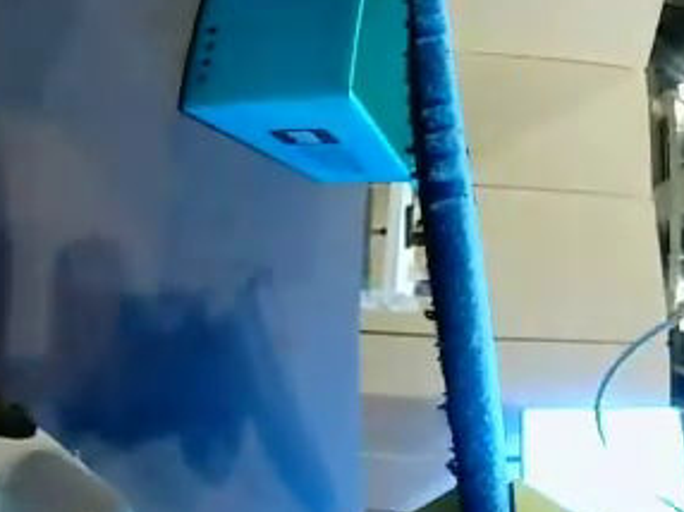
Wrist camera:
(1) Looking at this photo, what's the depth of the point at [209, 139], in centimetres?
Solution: 42.7 centimetres
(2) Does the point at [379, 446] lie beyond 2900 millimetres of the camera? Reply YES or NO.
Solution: NO
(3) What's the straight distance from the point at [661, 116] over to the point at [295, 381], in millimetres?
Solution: 6832 millimetres
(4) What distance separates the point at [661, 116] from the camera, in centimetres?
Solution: 560.6 centimetres
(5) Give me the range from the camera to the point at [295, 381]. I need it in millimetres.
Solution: 661 millimetres
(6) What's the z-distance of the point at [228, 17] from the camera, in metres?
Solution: 0.366 metres
